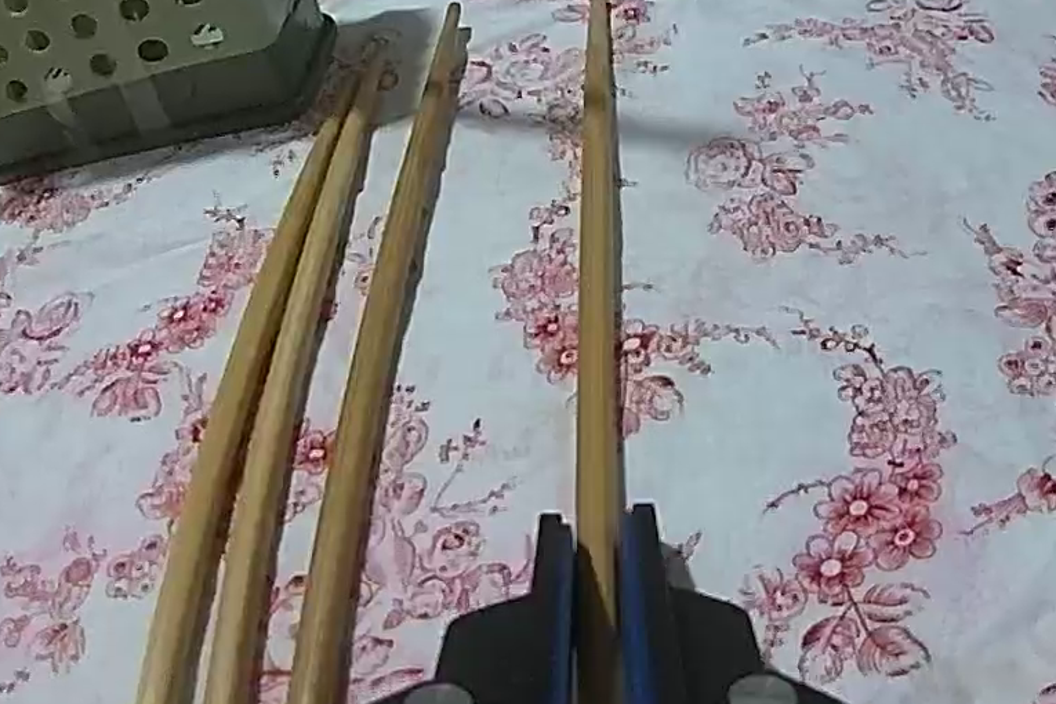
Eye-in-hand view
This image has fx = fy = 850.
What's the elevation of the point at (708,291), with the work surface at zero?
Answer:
0 mm
